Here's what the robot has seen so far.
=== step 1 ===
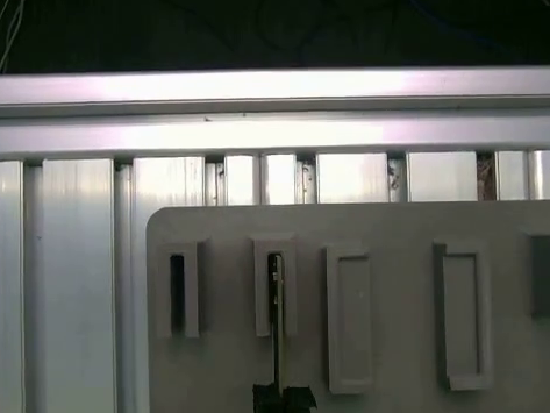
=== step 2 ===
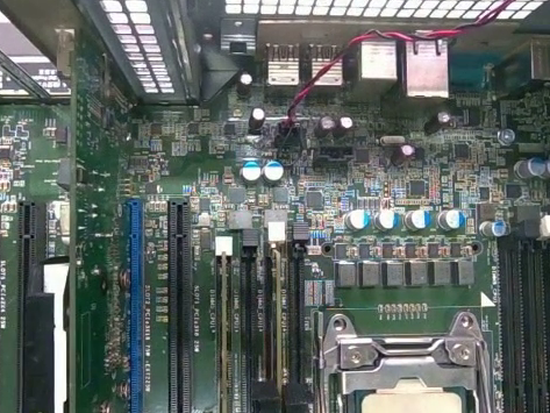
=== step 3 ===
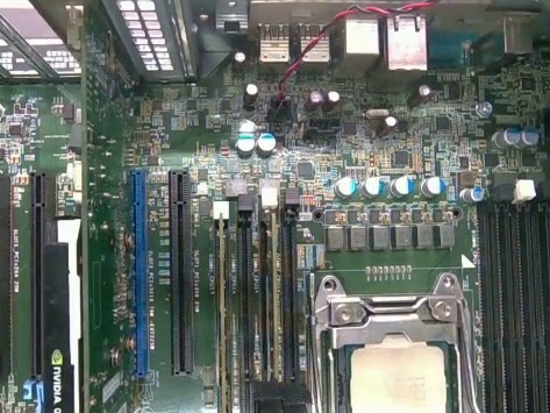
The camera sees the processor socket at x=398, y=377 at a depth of 0.205 metres.
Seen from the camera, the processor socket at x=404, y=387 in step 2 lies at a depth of 0.192 metres.
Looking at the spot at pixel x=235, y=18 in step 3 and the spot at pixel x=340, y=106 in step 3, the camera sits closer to the spot at pixel x=235, y=18 in step 3.
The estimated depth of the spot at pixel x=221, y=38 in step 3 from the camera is 0.211 metres.
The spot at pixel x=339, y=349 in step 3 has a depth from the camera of 0.207 metres.
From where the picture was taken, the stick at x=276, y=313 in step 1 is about 0.178 metres away.
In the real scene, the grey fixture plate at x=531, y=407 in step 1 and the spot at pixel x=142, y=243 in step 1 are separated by 0.178 metres, point to point.
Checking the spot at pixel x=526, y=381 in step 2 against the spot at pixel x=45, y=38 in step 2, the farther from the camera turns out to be the spot at pixel x=526, y=381 in step 2.
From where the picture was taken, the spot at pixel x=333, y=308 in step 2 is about 0.198 metres away.
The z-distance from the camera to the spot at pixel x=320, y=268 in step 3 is 0.213 metres.
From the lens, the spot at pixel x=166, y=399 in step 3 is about 0.201 metres away.
